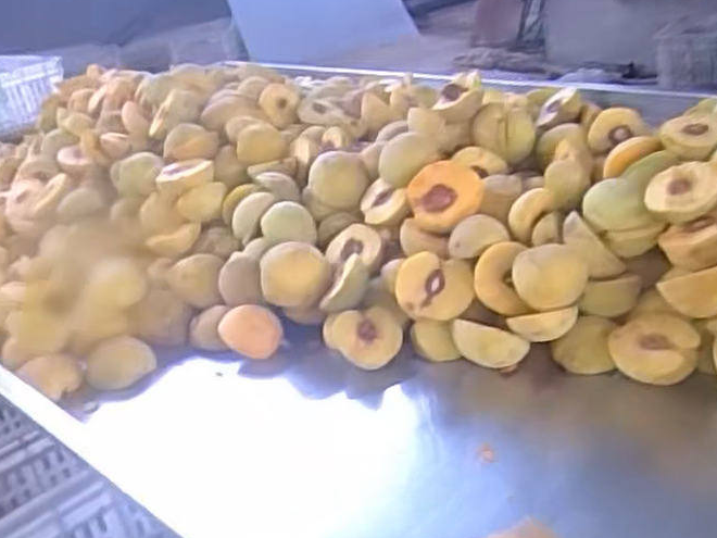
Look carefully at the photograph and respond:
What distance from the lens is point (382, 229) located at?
883mm

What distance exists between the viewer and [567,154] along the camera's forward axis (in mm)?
829

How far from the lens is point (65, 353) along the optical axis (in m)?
0.843

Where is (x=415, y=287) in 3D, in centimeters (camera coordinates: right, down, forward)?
(5.3, 1.7, 74.3)

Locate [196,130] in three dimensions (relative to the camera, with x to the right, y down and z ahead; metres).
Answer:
(-0.214, -0.182, 1.066)

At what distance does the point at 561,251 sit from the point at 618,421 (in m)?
0.152

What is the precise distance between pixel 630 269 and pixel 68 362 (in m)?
0.567

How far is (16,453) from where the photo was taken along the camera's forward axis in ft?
3.290

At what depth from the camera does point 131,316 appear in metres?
0.869

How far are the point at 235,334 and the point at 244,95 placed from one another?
0.472 m

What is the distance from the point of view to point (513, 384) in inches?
28.23

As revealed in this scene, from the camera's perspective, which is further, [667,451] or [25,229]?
[25,229]

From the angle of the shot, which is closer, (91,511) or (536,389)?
(536,389)

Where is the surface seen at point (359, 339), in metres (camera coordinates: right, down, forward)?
(0.001, 0.067, 0.761)

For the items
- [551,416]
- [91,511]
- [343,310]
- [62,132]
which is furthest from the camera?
[62,132]

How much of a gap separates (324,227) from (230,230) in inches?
4.44

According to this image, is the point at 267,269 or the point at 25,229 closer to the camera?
the point at 267,269

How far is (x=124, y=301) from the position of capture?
879mm

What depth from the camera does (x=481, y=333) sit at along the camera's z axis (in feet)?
2.297

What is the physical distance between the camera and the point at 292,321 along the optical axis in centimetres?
85.4

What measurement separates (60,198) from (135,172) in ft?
0.406

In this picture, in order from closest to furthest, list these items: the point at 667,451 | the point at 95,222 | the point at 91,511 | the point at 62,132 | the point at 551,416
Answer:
1. the point at 667,451
2. the point at 551,416
3. the point at 91,511
4. the point at 95,222
5. the point at 62,132

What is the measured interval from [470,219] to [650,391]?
0.768 feet
